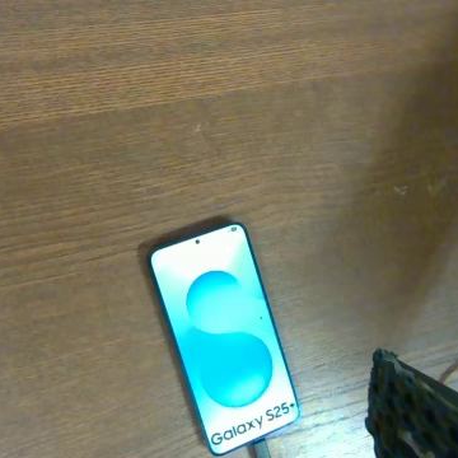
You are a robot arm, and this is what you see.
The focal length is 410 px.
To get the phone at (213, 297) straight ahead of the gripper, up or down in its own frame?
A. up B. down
B
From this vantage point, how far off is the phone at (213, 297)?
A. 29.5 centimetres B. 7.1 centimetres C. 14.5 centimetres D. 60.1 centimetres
A
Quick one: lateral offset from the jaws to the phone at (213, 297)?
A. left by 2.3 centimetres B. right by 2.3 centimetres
B
